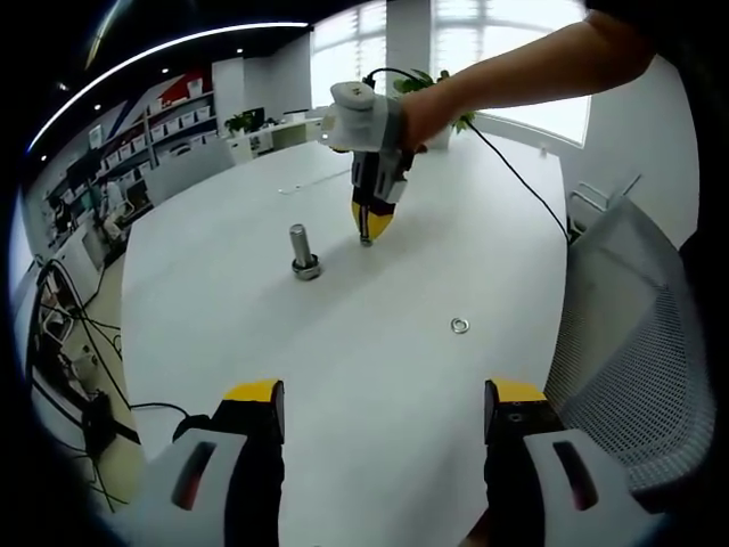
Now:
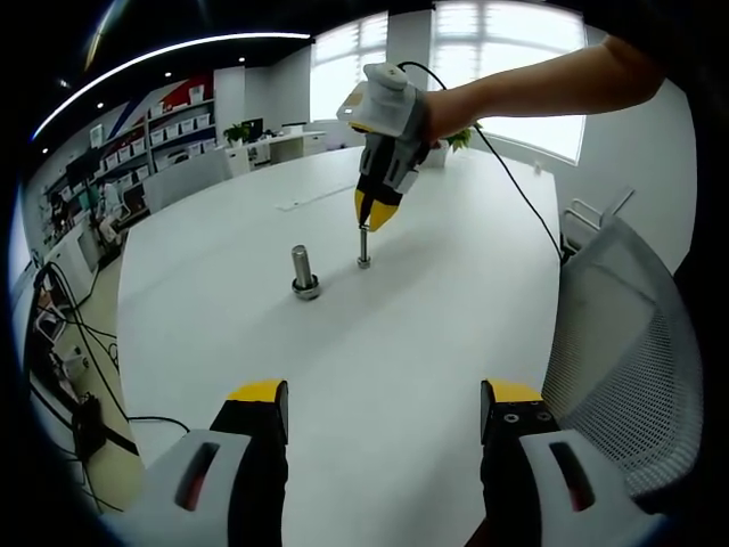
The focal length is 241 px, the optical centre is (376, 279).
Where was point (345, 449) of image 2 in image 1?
[343, 432]
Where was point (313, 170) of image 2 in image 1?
[315, 154]
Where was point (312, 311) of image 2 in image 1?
[312, 291]
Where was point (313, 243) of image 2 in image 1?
[314, 222]
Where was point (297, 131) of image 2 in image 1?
[299, 118]
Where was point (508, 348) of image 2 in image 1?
[514, 328]
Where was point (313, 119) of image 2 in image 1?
[315, 105]
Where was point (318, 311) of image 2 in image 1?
[317, 291]
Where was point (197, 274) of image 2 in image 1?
[198, 260]
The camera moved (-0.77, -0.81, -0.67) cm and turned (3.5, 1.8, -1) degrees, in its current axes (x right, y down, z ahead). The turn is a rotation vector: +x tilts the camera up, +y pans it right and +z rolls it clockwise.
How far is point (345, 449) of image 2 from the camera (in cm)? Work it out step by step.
Same point in image 1: (343, 432)
Lens distortion: too large to triangulate
Depth ≈ 15.7 cm
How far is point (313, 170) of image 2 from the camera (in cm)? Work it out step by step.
Same point in image 1: (315, 154)
Lens distortion: too large to triangulate
Depth ≈ 84.2 cm
